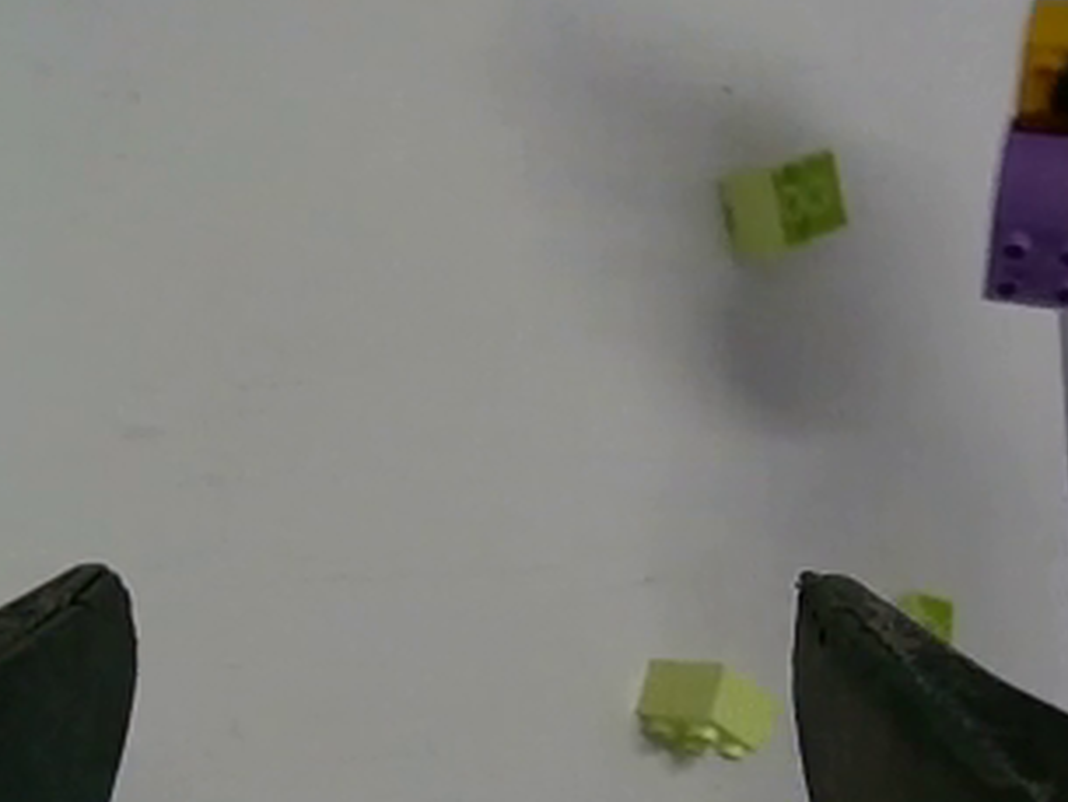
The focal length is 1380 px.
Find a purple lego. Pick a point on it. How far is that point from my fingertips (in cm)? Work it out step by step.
Where the fingertips would meet: pixel (456, 602), depth ≈ 14.9 cm
Purple lego: pixel (1059, 180), depth ≈ 39.1 cm
Forward = object depth − fingertip depth = 39.1 − 14.9 = 24.2 cm
Right of the fingertips ≈ 16.3 cm
Down from the fingertips ≈ -9.3 cm
Straight-line distance = √(forward² + right² + down²) = √(24.2² + 16.3² + (-9.3)²) = 30.6 cm
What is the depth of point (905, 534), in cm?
59.1
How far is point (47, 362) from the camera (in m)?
0.316
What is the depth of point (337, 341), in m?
0.377
